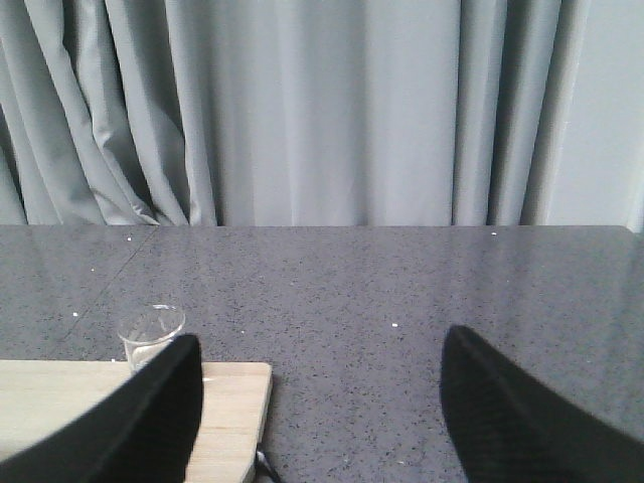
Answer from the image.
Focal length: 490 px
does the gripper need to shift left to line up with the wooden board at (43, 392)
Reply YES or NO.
YES
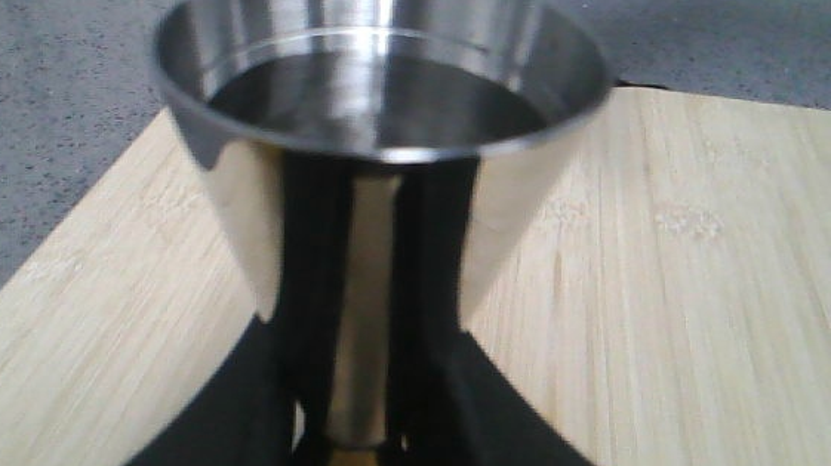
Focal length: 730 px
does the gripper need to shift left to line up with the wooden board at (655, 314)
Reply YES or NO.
NO
